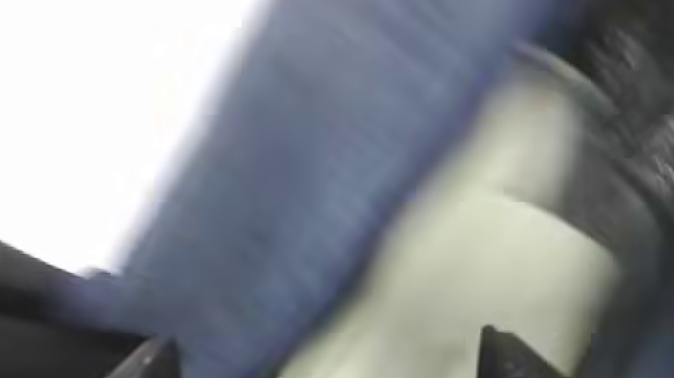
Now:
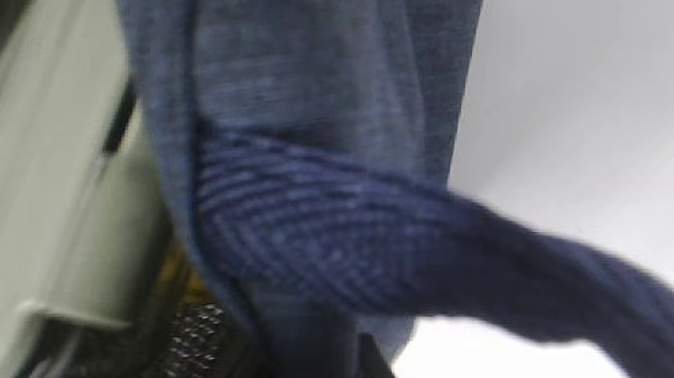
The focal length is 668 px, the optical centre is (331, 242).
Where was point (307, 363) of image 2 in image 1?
on the gripper
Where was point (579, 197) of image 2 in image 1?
out of view
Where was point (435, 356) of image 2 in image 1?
out of view
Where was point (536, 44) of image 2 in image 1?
out of view
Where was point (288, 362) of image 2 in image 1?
on the gripper
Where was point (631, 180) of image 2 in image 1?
out of view
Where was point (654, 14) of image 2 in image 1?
out of view
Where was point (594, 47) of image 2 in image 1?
out of view
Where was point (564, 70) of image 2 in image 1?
out of view
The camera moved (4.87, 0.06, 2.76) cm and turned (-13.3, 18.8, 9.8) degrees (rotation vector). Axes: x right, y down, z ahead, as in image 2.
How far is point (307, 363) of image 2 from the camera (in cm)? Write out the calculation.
Match in image 1: it moves with the camera, so can't triangulate
Depth by eye ≈ 10.2 cm
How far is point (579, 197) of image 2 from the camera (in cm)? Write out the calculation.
Match in image 1: out of view, so can't triangulate
Depth by eye ≈ 25.3 cm
